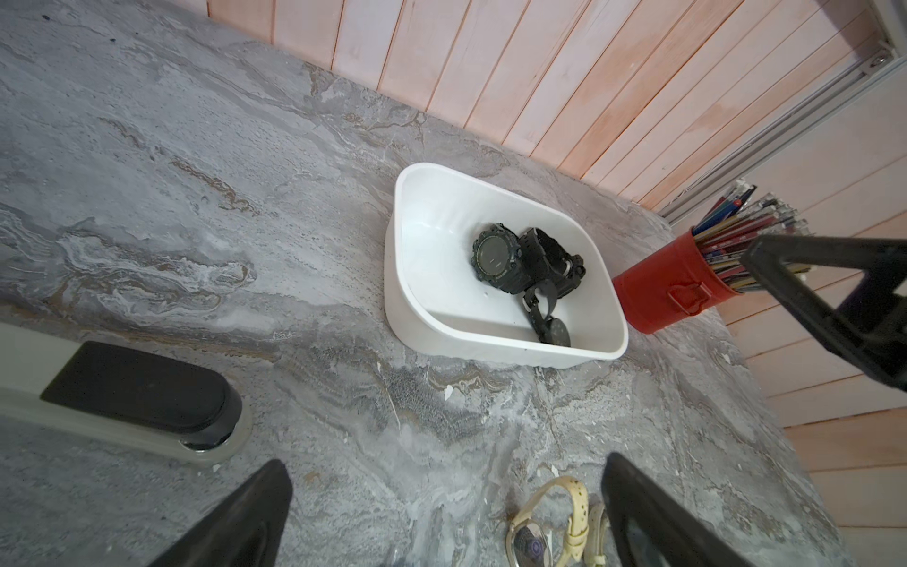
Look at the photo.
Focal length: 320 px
The shallow white plastic storage box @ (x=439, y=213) is located 26.2 cm from the end effector's fingertips.
